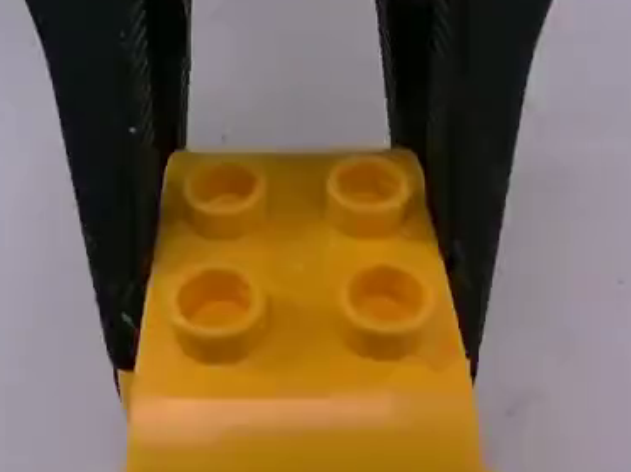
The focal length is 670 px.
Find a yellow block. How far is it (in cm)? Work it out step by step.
Pixel: (305, 464)
Edge pixels: (130, 395), (470, 393)
Apparent span = sqrt((470 - 130)**2 + (395 - 393)**2) = 340 px
Actual span ~ 3.5 cm
Distance from the camera = focal length * actual span / apparent span = 670 * 3.5 / 340 = 6.9 cm
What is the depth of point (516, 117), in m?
0.07
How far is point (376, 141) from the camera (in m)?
0.18
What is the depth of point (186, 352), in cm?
7.0
